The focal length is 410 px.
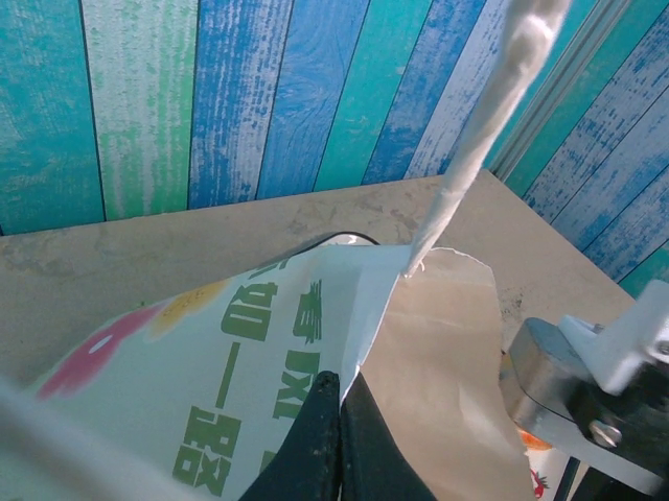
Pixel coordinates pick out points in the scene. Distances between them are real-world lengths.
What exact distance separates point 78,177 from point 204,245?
144mm

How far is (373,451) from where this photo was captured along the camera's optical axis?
60mm

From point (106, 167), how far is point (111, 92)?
3.28 inches

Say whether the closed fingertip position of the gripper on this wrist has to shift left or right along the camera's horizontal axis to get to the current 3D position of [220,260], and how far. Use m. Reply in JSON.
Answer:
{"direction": "left", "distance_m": 0.132}

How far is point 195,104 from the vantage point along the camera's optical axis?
0.433 meters

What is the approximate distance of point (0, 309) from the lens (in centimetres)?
34.9

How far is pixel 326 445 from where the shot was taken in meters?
0.062

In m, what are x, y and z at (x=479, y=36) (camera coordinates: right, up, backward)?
(0.206, 0.310, -0.583)

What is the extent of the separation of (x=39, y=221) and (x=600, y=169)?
0.851 meters

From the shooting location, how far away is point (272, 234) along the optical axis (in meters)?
0.515

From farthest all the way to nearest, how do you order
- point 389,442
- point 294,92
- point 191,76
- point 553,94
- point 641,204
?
1. point 553,94
2. point 641,204
3. point 294,92
4. point 191,76
5. point 389,442

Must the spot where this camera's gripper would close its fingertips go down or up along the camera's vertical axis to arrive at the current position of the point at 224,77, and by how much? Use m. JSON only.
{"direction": "up", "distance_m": 0.217}

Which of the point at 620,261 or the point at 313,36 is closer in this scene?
the point at 313,36

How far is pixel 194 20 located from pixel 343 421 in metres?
0.413

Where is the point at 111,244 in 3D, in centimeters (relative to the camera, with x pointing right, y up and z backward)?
(-23.9, 0.7, -43.1)

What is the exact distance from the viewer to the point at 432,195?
69.5 centimetres

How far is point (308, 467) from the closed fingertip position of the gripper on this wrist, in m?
0.039

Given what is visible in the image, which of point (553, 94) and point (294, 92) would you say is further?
point (553, 94)

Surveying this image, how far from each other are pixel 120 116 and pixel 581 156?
2.470ft

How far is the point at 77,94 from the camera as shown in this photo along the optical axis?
1.204 feet

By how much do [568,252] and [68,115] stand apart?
0.742 meters

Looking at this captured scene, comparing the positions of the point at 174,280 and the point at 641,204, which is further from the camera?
the point at 641,204

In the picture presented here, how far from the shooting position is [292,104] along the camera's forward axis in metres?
0.499

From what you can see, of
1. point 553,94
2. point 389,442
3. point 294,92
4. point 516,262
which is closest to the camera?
point 389,442

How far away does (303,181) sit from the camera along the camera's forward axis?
60.1 cm

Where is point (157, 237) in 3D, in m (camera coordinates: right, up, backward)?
(-0.201, 0.015, -0.457)

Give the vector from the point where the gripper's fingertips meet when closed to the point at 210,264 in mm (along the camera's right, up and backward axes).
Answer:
(-140, 18, -356)
